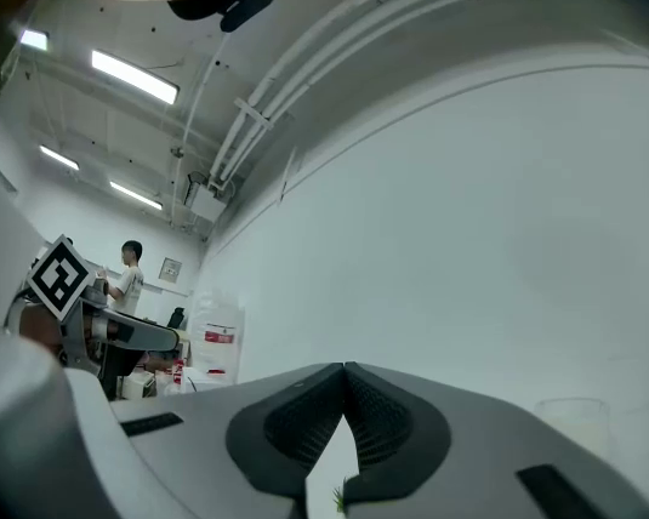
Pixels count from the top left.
Question: Tell me the distance between the camera and the point at (283, 317).
Answer: 791 millimetres

Question: Tell me the distance between the camera and the point at (201, 273).
Answer: 3719 millimetres

Question: Tell me the distance between the camera and the point at (262, 144).
Answer: 2301 millimetres

Question: Tell me the distance between the camera and the point at (309, 255).
Answer: 815 millimetres

Question: Tell me the distance between the camera and the point at (449, 313).
Answer: 331 millimetres

Question: Tell me the distance between the camera and the point at (356, 183).
Answer: 770 millimetres

Question: How far do you reckon the point at (356, 183) is from the point at (254, 160)?
Answer: 2446 millimetres

